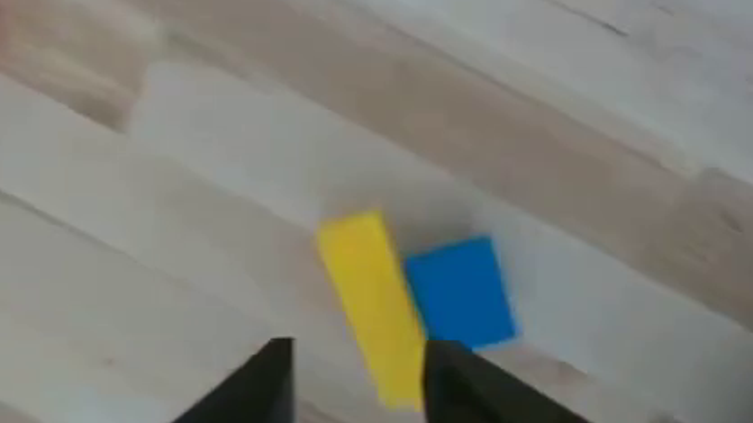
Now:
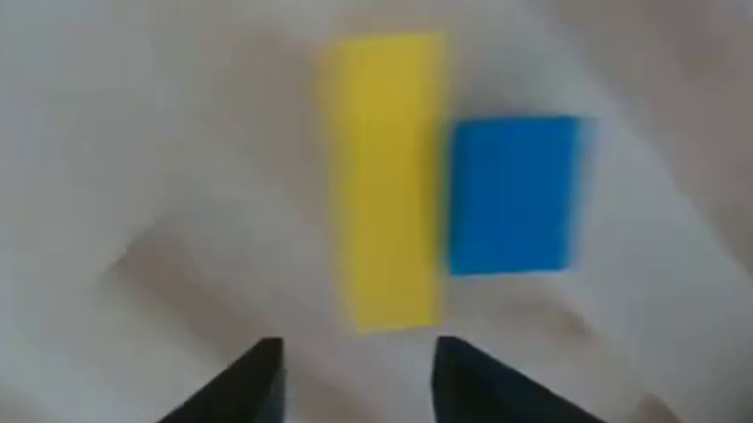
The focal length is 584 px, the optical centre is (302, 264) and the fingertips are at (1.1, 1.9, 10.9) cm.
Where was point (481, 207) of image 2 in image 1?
[441, 306]
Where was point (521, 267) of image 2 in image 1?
[490, 339]
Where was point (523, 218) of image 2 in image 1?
[475, 308]
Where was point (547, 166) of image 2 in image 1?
[479, 271]
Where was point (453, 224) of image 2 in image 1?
[425, 320]
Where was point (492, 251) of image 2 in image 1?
[460, 331]
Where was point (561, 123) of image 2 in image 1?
[480, 243]
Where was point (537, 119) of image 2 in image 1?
[463, 244]
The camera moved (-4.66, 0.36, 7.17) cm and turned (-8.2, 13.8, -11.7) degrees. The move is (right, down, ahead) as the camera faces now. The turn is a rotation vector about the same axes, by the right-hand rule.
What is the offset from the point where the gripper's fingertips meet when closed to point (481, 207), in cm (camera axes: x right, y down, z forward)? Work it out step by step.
In image 1: (441, 306)
Lens distortion: small
Without the rotation = (441, 306) rotated by (8.2, -13.8, 11.7) degrees = (296, 235)
Shift in x = 296 - 481 = -185 px
Pixels from centre = 296 - 302 = -6 px
Depth = (focal length * move right - pixels from centre * move ahead) / shift = (584 * (-4.66) - (-6) * 7.17) / (-185) = (-2721.44 - (-43.02)) / (-185) = -2678.42 / (-185) = 14.5 cm
Right of the camera = (x - centre x) * depth / focal length = (481 - 302) * 14.5 / 584 = 4.4 cm
Down from the camera = (y - centre y) * depth / focal length = (207 - 264) * 14.5 / 584 = -1.4 cm
From the fingertips = (right, down, depth) - fingertips = (4.4, -1.4, 14.5) - (1.1, 1.9, 10.9) = (3.3, -3.3, 3.6) cm
Between the fingers? no
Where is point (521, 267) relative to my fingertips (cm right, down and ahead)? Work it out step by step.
In image 1: (490, 339)
Lens distortion: small
Without the rotation = (490, 339) rotated by (8.2, -13.8, 11.7) degrees = (333, 274)
Shift in x = 333 - 521 = -188 px
Pixels from centre = 333 - 302 = 31 px
Depth = (focal length * move right - pixels from centre * move ahead) / shift = (584 * (-4.66) - 31 * 7.17) / (-188) = (-2721.44 - 222.27) / (-188) = -2943.71 / (-188) = 15.7 cm
Right of the camera = (x - centre x) * depth / focal length = (521 - 302) * 15.7 / 584 = 5.9 cm
Down from the camera = (y - centre y) * depth / focal length = (267 - 264) * 15.7 / 584 = 0.1 cm
From the fingertips = (right, down, depth) - fingertips = (5.9, 0.1, 15.7) - (1.1, 1.9, 10.9) = (4.8, -1.8, 4.8) cm
Between the fingers? no
